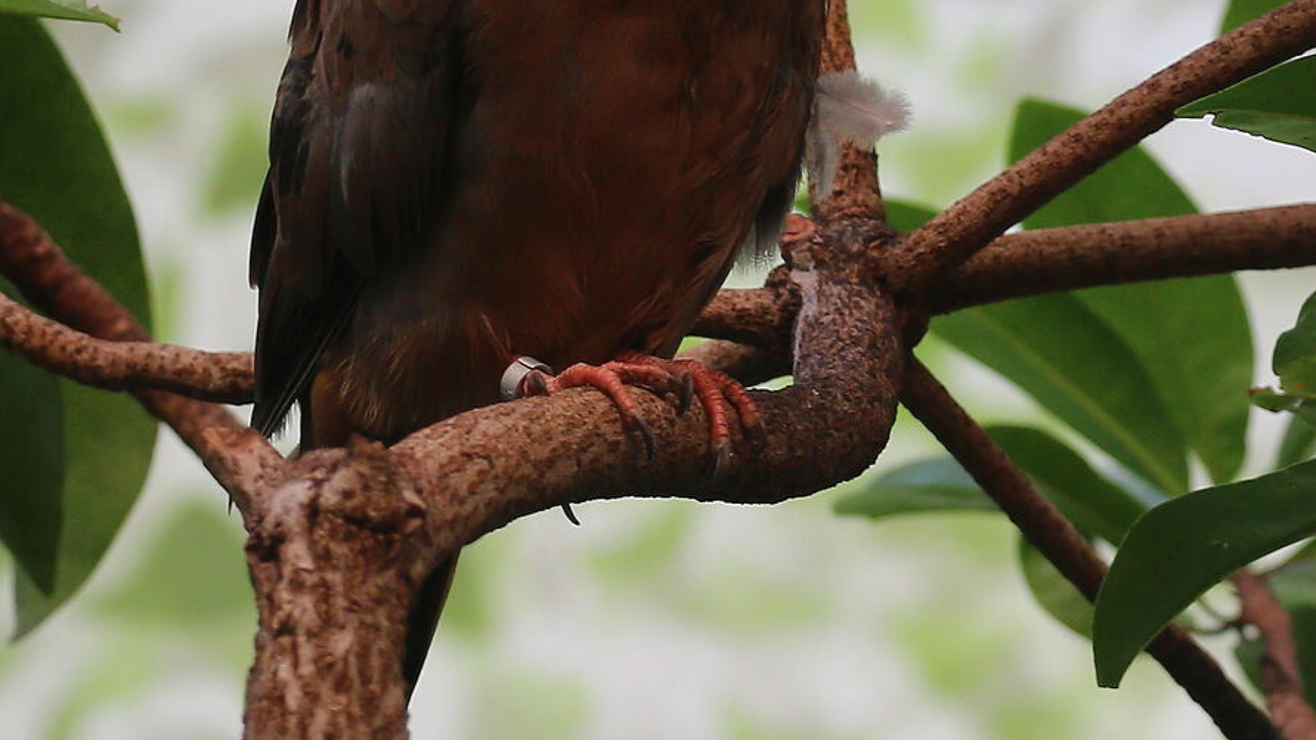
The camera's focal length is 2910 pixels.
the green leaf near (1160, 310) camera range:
0.70 m.
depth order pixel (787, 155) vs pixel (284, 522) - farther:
Pixel (787, 155).
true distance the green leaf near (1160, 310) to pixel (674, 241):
0.13 m.
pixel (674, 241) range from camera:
0.66 m.
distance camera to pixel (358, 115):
0.66 m.
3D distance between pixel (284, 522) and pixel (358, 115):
0.21 m.
